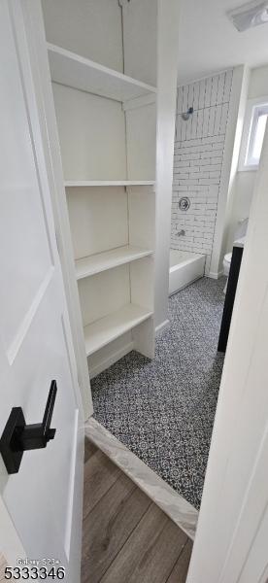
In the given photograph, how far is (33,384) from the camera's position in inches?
21.1

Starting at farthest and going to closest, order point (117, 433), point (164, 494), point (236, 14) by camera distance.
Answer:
point (236, 14) > point (117, 433) > point (164, 494)

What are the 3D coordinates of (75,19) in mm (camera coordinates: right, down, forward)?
(-263, -1213, 1083)

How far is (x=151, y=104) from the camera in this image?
1.31m

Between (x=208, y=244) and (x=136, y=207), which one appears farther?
(x=208, y=244)

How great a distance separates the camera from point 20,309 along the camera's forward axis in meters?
0.50

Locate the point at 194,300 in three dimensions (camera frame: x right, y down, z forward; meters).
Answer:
(0.71, 0.11, 2.83)

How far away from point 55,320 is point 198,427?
1115 mm

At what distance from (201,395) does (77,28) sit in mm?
2082

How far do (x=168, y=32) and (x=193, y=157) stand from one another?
1.86 meters

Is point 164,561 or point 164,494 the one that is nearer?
point 164,561

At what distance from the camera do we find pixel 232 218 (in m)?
3.27

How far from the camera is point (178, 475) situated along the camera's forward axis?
1177mm

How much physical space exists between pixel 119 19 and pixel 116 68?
0.68ft

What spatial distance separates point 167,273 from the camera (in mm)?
2070

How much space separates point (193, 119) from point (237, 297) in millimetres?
3410

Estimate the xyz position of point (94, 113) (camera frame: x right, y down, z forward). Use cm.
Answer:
(-21, -94, 128)

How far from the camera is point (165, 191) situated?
1.75m

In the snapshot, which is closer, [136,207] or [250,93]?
[136,207]

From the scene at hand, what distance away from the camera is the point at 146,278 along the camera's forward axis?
1714mm

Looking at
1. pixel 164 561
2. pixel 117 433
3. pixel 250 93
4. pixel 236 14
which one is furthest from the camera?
pixel 250 93

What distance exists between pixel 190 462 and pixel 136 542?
405 mm

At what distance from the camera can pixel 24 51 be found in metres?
0.65
